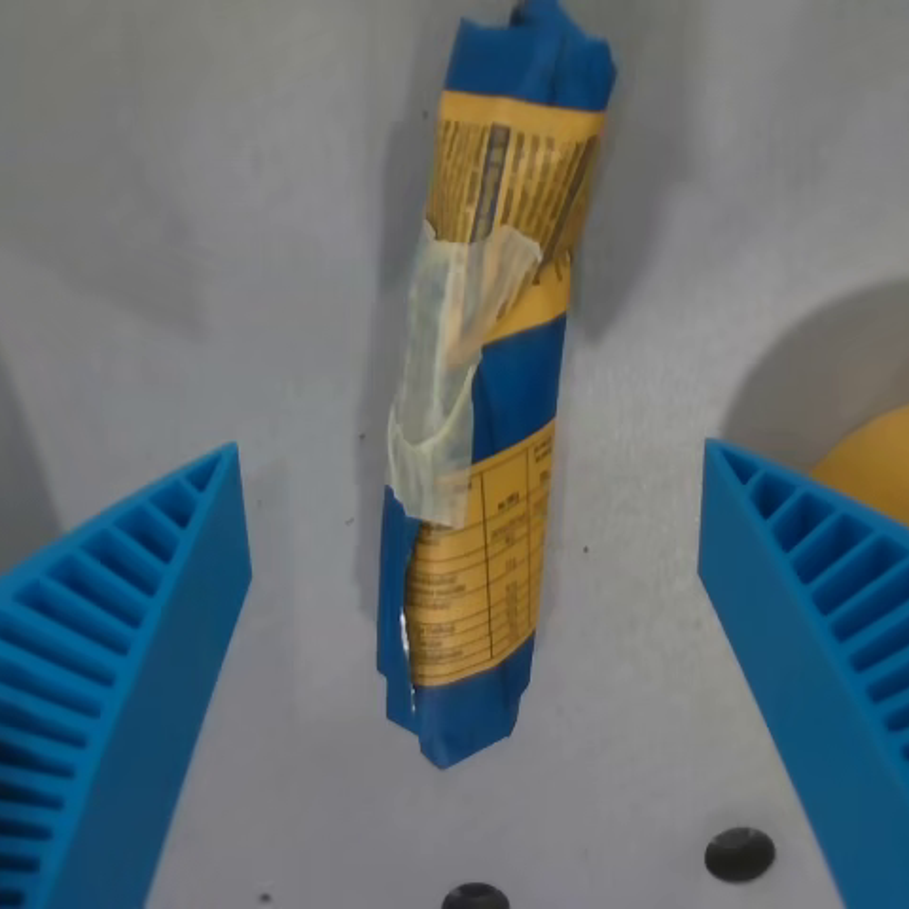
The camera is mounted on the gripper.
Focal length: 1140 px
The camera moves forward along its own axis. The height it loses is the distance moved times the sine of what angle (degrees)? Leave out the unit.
67
